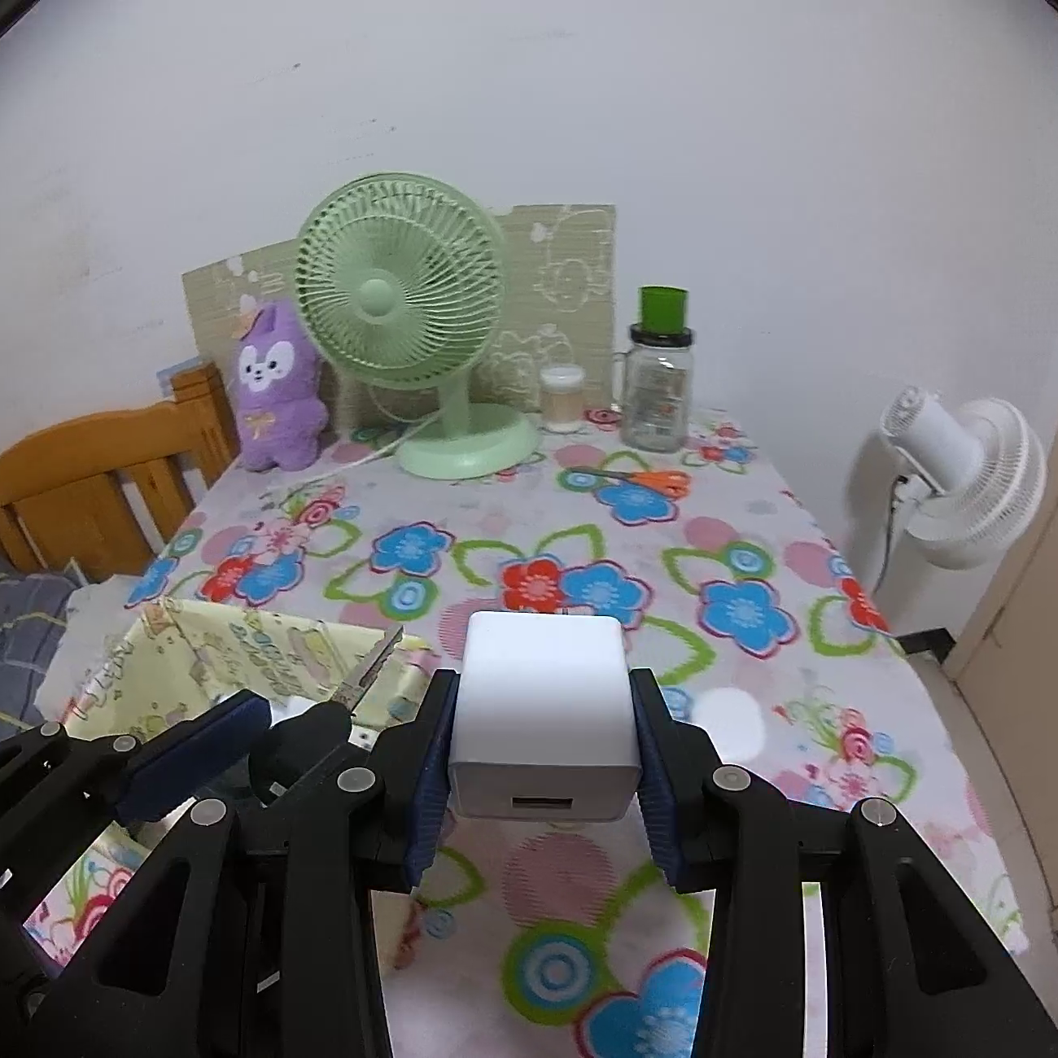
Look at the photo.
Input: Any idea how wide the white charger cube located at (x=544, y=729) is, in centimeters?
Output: Looks like 3.8 cm.
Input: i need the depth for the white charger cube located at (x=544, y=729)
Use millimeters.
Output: Roughly 98 mm.
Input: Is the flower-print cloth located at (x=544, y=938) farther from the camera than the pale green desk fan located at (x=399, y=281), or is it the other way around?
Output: My answer is the pale green desk fan.
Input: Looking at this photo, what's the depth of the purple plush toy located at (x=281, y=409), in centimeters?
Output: 53.4 cm, roughly.
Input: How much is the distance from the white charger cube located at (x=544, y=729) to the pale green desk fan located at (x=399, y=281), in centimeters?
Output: approx 39.1 cm
